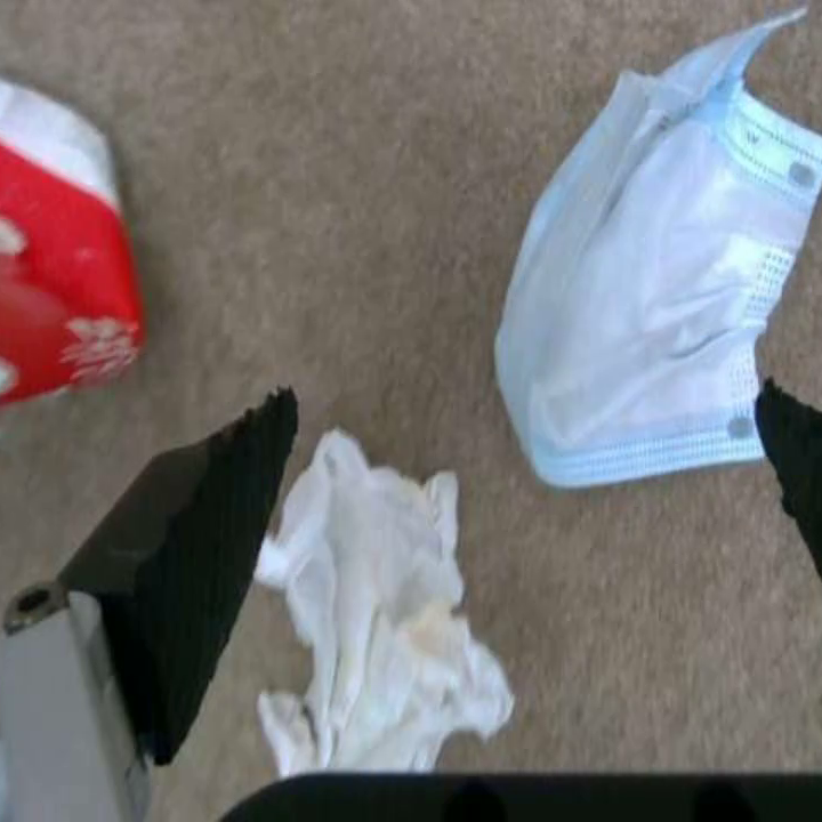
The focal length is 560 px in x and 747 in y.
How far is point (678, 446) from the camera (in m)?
0.176
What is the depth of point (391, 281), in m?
0.193
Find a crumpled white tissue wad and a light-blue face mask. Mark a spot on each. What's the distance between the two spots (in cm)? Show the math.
Crumpled white tissue wad: at (385, 606), depth ≈ 17.0 cm
Light-blue face mask: at (652, 331), depth ≈ 16.6 cm
Gap in the image plane ≈ 10.2 cm
Depth gap = 17.0 − 16.6 = 0.4 cm
Distance = √(gap in the image plane² + depth gap²) = √(10.2² + 0.4²) = 10.2 cm
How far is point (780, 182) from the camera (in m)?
0.169
